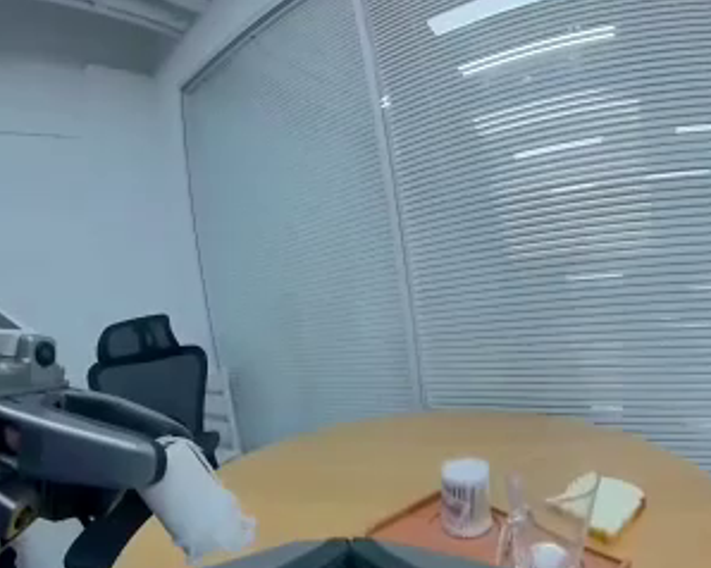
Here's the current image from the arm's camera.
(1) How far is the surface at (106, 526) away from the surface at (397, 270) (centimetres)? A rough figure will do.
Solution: About 134 cm
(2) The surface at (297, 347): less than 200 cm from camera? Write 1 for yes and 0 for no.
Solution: 1
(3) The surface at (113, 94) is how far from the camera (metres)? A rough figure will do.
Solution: About 1.73 m
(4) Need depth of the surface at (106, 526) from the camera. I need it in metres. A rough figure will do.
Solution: About 0.92 m
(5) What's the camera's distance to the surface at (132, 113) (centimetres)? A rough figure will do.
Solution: About 179 cm
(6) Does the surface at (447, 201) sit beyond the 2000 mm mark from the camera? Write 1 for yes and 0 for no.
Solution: 0
